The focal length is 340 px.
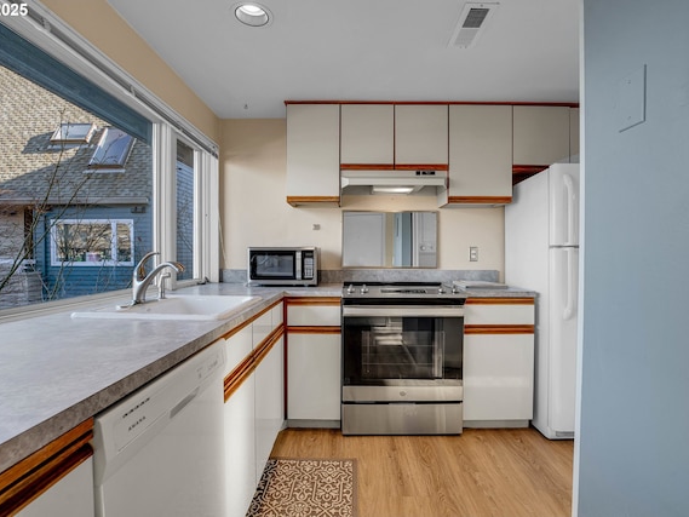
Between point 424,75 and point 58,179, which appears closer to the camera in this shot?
point 58,179

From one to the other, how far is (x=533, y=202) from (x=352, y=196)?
1.38 meters

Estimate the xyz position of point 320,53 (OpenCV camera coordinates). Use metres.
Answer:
(-0.14, -1.19, 2.02)

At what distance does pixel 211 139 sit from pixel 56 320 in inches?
75.0

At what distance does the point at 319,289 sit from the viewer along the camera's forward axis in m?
2.48

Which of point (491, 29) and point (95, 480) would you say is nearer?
point (95, 480)

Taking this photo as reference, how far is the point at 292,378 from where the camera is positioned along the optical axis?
7.76 feet

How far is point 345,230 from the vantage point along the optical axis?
2.92m

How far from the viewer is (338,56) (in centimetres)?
204

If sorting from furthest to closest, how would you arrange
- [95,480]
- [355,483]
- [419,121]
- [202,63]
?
1. [419,121]
2. [202,63]
3. [355,483]
4. [95,480]

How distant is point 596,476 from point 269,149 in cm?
287

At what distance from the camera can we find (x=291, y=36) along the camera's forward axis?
1868 mm

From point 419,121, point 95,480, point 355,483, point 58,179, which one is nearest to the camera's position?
point 95,480

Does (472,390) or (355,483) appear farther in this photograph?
(472,390)

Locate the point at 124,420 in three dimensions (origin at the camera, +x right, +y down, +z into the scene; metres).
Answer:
(-0.43, 0.32, 0.70)

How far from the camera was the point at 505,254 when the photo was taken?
2857mm

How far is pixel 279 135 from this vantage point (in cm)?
295

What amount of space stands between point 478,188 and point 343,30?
146cm

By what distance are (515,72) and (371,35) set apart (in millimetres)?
1020

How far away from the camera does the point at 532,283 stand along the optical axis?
2412 millimetres

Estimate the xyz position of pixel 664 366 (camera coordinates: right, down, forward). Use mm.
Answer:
(745, 251, 769)

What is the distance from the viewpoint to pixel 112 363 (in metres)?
0.79

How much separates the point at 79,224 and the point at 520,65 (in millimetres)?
2571
